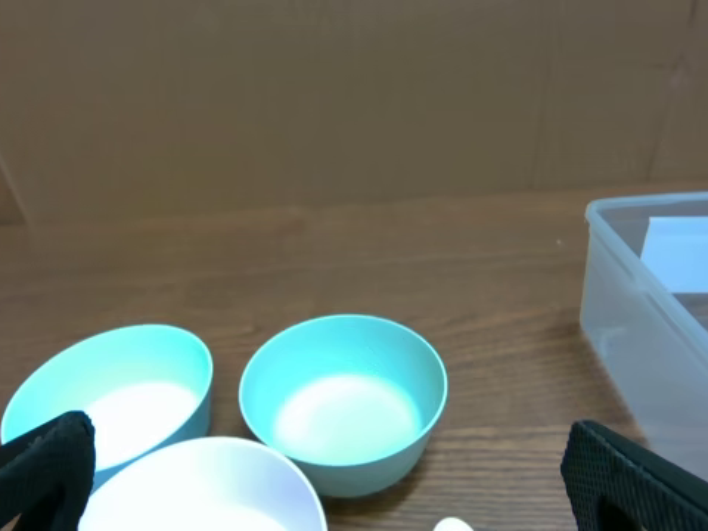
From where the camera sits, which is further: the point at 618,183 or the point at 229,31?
the point at 618,183

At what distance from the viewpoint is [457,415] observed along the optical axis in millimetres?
311

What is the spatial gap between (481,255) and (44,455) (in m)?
0.444

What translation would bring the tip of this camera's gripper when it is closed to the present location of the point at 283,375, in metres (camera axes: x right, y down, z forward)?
(-0.041, 0.038, 0.219)

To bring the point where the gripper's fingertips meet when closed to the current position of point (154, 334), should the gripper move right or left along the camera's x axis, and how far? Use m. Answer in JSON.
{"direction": "left", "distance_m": 0.132}

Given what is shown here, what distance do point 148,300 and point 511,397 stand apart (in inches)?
12.91

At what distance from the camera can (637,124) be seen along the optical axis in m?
0.576

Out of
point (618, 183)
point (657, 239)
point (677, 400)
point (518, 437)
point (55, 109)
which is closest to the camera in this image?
point (677, 400)

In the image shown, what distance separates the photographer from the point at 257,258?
19.72 inches

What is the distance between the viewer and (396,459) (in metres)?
0.244

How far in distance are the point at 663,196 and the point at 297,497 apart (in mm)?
308

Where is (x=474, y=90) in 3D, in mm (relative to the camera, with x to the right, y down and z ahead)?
(136, -198, 549)

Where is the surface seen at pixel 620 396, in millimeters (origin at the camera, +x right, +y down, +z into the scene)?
(173, 85, 317)

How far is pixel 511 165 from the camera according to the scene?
1.958ft

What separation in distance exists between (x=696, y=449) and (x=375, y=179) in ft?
1.422

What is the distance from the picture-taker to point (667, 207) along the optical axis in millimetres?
333

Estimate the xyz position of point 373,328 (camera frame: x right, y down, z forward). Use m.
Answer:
(0.013, 0.042, 0.322)

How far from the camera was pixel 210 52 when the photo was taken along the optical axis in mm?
517

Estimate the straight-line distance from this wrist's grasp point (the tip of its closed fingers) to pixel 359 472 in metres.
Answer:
0.159

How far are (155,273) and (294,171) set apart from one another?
0.208m

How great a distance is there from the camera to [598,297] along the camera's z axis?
13.31 inches

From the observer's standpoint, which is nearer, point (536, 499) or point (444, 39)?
point (536, 499)

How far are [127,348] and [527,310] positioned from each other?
0.311 meters

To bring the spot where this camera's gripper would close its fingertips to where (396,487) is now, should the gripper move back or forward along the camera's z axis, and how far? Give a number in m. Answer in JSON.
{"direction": "forward", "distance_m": 0.172}

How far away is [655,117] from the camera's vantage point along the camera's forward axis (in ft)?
1.879

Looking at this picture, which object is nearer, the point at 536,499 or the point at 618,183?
the point at 536,499

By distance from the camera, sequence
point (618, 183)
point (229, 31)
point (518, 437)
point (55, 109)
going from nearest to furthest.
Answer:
point (518, 437), point (229, 31), point (55, 109), point (618, 183)
